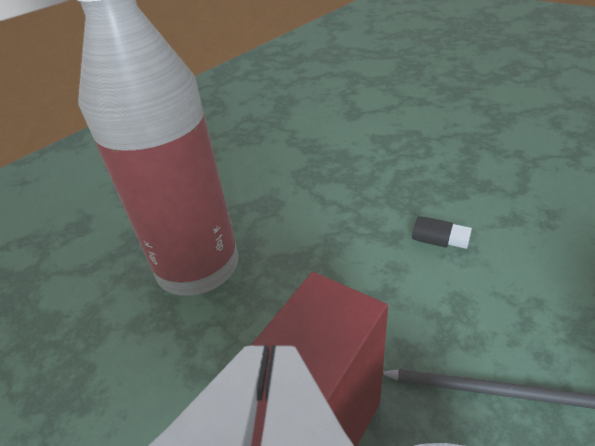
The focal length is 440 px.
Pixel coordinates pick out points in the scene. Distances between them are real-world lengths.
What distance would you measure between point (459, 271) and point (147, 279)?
0.771ft

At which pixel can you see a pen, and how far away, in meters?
(494,387), 0.247 meters

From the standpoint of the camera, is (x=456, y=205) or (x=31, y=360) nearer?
(x=31, y=360)

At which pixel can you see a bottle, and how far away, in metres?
[155,147], 0.245 metres

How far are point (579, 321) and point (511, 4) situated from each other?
67.4cm

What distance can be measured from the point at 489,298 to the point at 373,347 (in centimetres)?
14.4

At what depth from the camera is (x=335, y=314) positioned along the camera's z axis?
0.624ft

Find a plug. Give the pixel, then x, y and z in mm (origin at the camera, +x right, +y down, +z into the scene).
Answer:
(441,232), at (108, 7, 333)

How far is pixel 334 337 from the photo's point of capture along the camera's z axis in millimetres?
181

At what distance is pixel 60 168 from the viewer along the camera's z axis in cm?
47.6

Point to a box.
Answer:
[333, 349]

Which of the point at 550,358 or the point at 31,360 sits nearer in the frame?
the point at 550,358

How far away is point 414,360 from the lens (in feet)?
0.891

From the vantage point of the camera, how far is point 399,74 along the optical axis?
58.2 cm

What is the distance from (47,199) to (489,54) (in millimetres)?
577

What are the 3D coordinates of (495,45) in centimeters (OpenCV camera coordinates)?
(28.2, -25.4, 63.0)

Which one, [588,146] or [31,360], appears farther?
[588,146]

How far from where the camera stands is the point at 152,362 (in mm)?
286

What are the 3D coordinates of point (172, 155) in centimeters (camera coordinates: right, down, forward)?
(-7.1, -3.8, 25.2)

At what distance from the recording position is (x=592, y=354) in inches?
10.41

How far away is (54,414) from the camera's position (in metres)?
0.264
